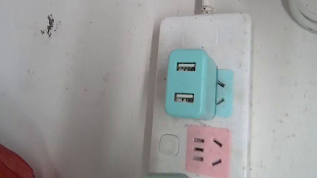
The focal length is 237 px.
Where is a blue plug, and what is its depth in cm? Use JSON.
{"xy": [190, 83], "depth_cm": 14.3}
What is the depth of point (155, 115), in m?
0.200
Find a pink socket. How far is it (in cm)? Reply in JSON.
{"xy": [208, 152], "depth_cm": 17.9}
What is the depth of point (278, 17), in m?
0.201
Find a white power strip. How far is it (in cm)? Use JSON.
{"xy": [241, 81], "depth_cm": 17.7}
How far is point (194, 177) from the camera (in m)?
0.180
